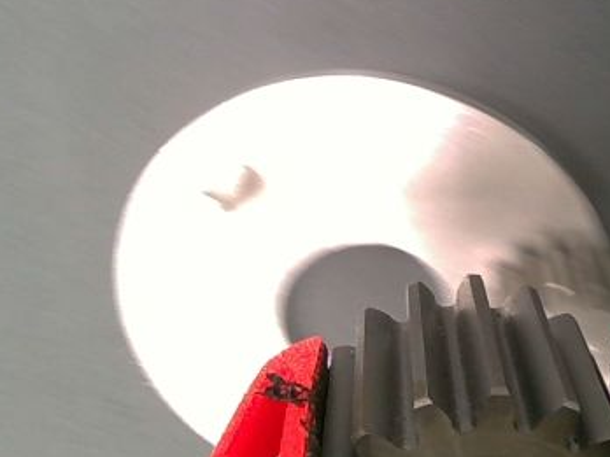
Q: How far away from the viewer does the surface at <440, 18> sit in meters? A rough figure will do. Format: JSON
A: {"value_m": 0.15}
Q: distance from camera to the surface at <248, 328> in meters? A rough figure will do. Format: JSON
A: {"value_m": 0.20}
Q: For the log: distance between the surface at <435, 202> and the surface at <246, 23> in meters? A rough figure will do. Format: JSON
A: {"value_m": 0.06}
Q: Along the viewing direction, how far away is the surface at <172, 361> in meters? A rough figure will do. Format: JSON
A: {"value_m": 0.21}
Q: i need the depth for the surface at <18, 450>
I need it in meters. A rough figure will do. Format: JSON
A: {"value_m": 0.24}
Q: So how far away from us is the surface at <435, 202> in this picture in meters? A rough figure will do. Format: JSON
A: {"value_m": 0.17}
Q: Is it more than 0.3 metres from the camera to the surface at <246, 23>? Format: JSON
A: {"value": false}
